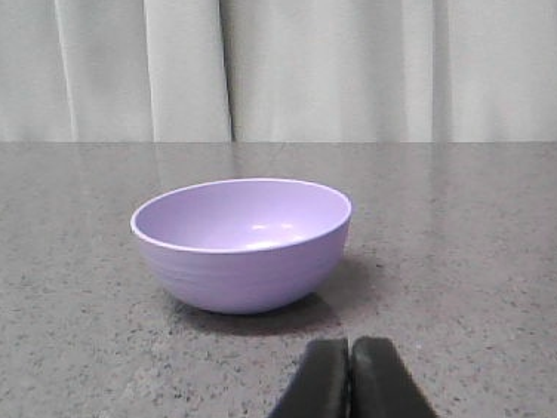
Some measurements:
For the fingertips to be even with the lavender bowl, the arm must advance 14.3 inches.
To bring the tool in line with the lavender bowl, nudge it left.
